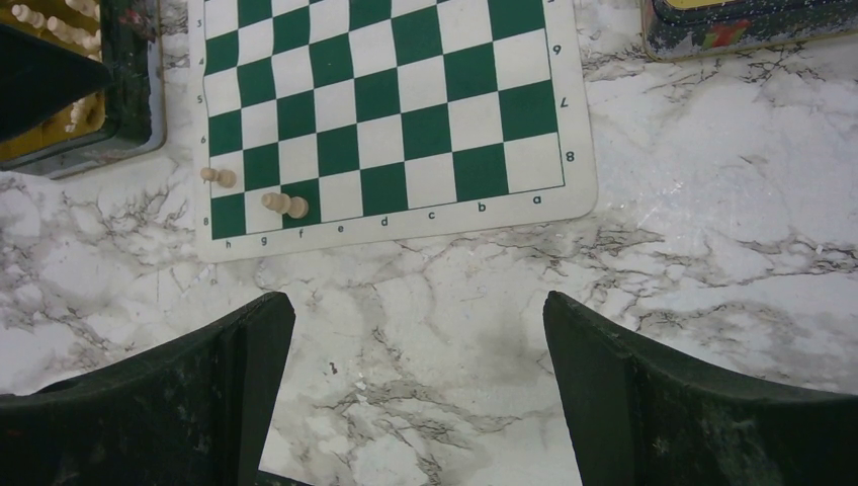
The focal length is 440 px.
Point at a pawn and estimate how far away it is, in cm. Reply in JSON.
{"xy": [216, 176], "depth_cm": 37.4}
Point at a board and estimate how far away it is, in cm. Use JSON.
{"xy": [392, 110], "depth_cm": 33.3}
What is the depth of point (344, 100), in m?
0.346
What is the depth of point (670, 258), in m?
0.267
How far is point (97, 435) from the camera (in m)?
0.064
